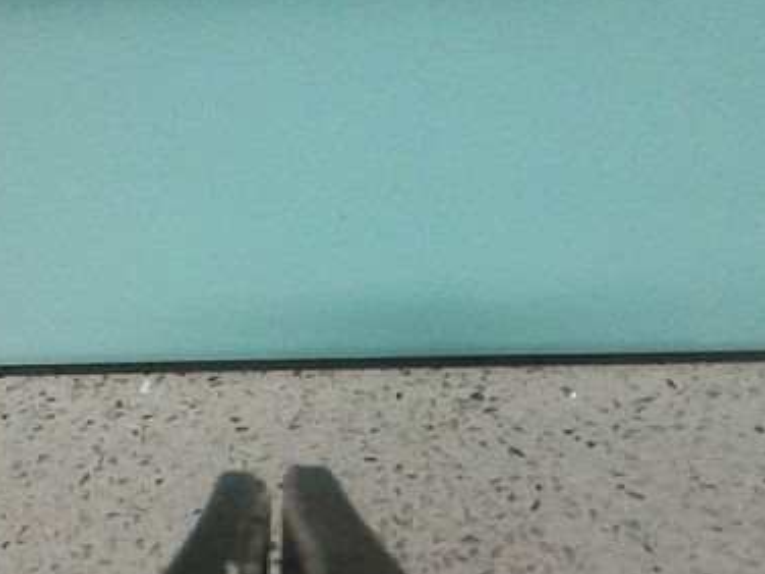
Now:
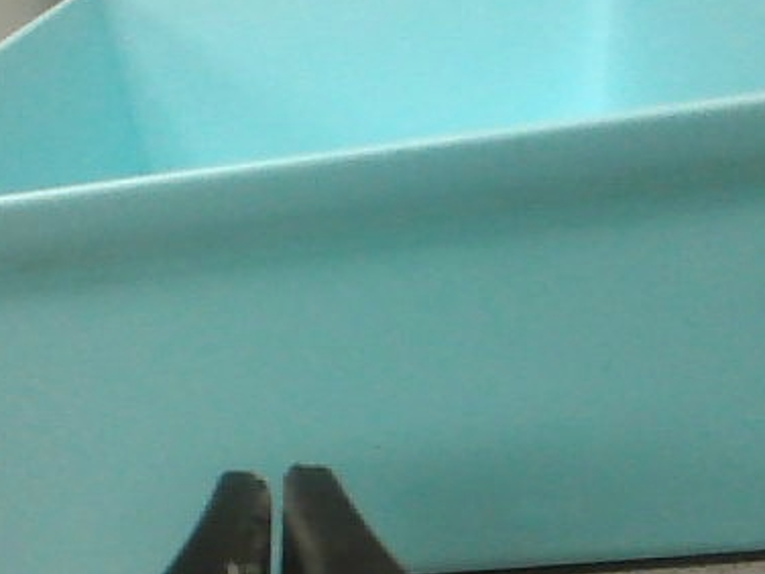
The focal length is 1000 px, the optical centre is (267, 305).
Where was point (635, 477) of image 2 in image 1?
[610, 265]
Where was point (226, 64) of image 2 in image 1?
out of view
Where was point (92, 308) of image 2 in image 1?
[36, 26]
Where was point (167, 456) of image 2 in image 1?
[114, 211]
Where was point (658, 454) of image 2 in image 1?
[638, 242]
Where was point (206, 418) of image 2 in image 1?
[159, 169]
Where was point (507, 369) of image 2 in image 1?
[493, 135]
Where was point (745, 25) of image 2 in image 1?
out of view
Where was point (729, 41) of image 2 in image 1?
out of view
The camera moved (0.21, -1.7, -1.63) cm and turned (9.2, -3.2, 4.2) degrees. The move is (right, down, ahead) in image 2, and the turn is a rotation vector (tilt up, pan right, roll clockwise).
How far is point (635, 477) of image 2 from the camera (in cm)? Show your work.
Match in image 1: (610, 265)
Lens distortion: small
Without the rotation = (610, 265) rotated by (-9.2, 3.2, -4.2) degrees = (677, 399)
Shift in y = 399 - 477 = -78 px
Pixels from centre = 399 - 305 = 94 px
Depth = (focal length * move down - pixels from centre * move ahead) / shift = (1000 * (-1.7) - 94 * (-1.63)) / (-78) = (-1700 - (-153.22)) / (-78) = -1546.78 / (-78) = 19.8 cm
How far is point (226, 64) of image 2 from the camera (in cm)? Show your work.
Match in image 1: out of view, so can't triangulate
Estimated depth ~ 47.8 cm
